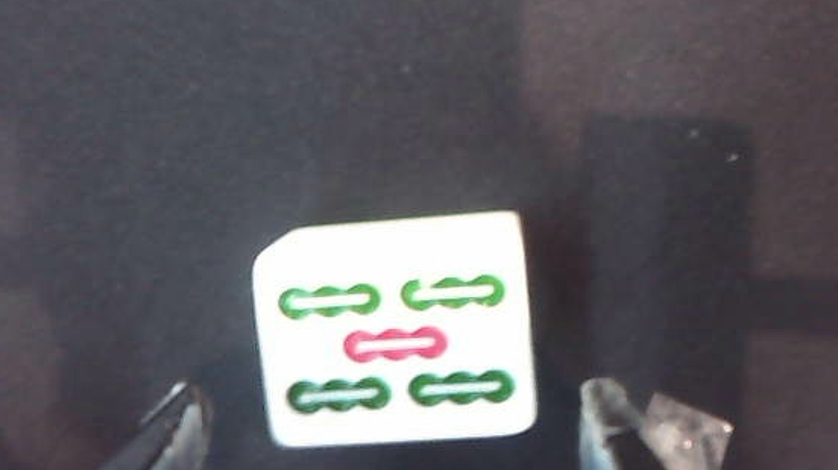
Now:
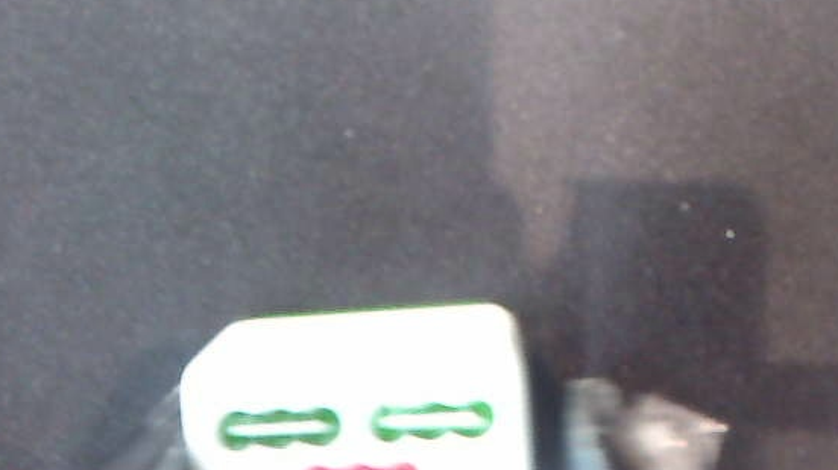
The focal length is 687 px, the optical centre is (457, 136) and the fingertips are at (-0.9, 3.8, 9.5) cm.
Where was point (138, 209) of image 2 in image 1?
[230, 131]
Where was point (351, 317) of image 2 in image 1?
[389, 225]
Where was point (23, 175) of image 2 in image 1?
[136, 101]
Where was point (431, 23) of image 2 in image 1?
out of view
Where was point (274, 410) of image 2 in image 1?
[323, 287]
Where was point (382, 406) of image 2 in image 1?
[413, 282]
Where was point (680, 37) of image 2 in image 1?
out of view
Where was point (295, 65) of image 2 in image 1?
[361, 10]
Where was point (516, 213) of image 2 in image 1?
[547, 137]
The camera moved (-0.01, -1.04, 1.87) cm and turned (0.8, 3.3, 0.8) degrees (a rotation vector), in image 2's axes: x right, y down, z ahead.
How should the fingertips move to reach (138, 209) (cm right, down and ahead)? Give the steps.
Same point in image 1: (230, 131)
Lens distortion: small
Without the rotation = (230, 131) rotated by (-0.8, -3.3, -0.8) degrees = (185, 144)
Disparity in y = 144 - 209 = -65 px
Pixels from centre = 144 - 136 = 8 px
Depth = (focal length × move down - pixels from centre × move ahead) / disparity = (687 × (-1.04) - 8 × 1.87) / (-65) = (-714.48 - 14.96) / (-65) = -729.44 / (-65) = 11.2 cm
Right of the camera = (x - centre x) × depth / focal length = (138 - 457) × 11.2 / 687 = -5.2 cm
Down from the camera = (y - centre y) × depth / focal length = (209 - 136) × 11.2 / 687 = 1.2 cm
From the fingertips = (right, down, depth) - fingertips = (-5.2, 1.2, 11.2) - (-0.9, 3.8, 9.5) = (-4.3, -2.6, 1.7) cm
Is that point where the fingertips would close? no
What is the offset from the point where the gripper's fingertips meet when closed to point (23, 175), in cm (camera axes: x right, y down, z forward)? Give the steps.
Same point in image 1: (136, 101)
Lens distortion: small
Without the rotation = (136, 101) rotated by (-0.8, -3.3, -0.8) degrees = (86, 115)
Disparity in x = 86 - 23 = 63 px
Pixels from centre = 86 - 457 = -371 px
Depth = (focal length × move right - pixels from centre × move ahead) / disparity = (687 × (-0.01) - (-371) × 1.87) / 63 = (-6.87 - (-693.77)) / 63 = 686.9 / 63 = 10.9 cm
Right of the camera = (x - centre x) × depth / focal length = (23 - 457) × 10.9 / 687 = -6.9 cm
Down from the camera = (y - centre y) × depth / focal length = (175 - 136) × 10.9 / 687 = 0.6 cm
From the fingertips = (right, down, depth) - fingertips = (-6.9, 0.6, 10.9) - (-0.9, 3.8, 9.5) = (-6.0, -3.2, 1.4) cm
Is that point where the fingertips would close? no
